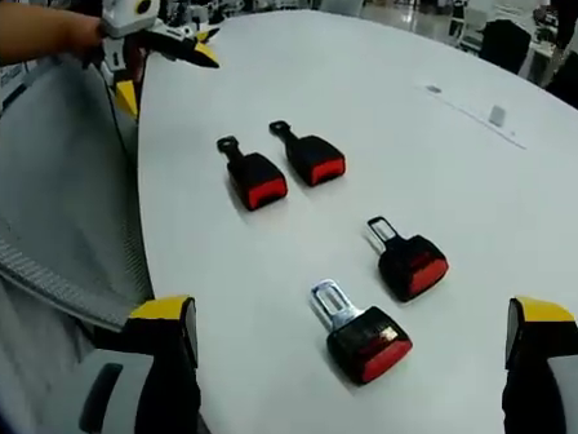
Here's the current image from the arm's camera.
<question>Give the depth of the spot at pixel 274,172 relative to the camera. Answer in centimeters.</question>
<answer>30cm</answer>
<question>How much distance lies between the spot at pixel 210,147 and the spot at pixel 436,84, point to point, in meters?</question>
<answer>0.58m</answer>
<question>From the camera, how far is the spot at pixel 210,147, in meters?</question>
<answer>0.40m</answer>
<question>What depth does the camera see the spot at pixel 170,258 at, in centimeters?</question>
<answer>26cm</answer>
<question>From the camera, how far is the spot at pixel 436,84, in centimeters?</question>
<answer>57cm</answer>
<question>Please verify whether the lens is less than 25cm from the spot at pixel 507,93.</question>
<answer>no</answer>
